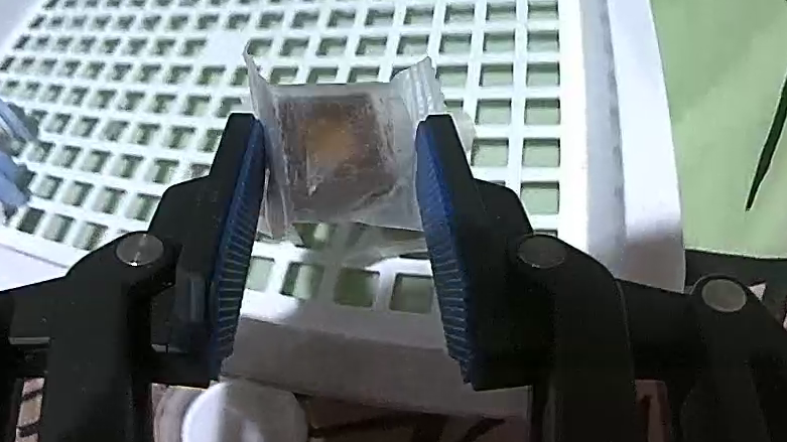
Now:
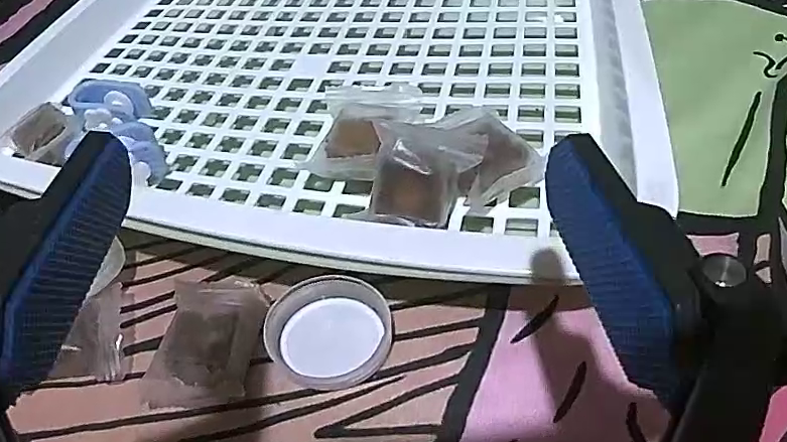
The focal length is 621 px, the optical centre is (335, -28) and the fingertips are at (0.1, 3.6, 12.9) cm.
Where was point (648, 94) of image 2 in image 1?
[641, 67]
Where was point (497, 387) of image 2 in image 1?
out of view
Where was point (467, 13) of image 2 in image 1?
out of view
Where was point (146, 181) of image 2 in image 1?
[33, 224]
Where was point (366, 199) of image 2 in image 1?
[275, 245]
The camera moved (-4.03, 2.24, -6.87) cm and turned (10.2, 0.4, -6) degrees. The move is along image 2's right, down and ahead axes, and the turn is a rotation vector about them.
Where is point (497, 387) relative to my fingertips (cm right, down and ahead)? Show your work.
Match in image 1: out of view, so can't triangulate
Depth by eye ≈ 15.2 cm
Right of the camera ≈ 4.9 cm
Down from the camera ≈ 12.5 cm
From the fingertips = (right, down, depth) − fingertips = (4.9, 12.5, 15.2) − (0.1, 3.6, 12.9) = (4.8, 8.9, 2.3) cm
Between the fingers? no
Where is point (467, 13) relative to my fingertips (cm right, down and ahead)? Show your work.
Match in image 1: out of view, so can't triangulate
Depth by eye ≈ 33.0 cm
Right of the camera = (x − centre x) × depth / focal length = (467 − 335) × 33.0 / 621 = 7.0 cm
Down from the camera = (y − centre y) × depth / focal length = (13 − (-28)) × 33.0 / 621 = 2.2 cm
From the fingertips = (right, down, depth) − fingertips = (7.0, 2.2, 33.0) − (0.1, 3.6, 12.9) = (6.9, -1.4, 20.1) cm
Between the fingers? no
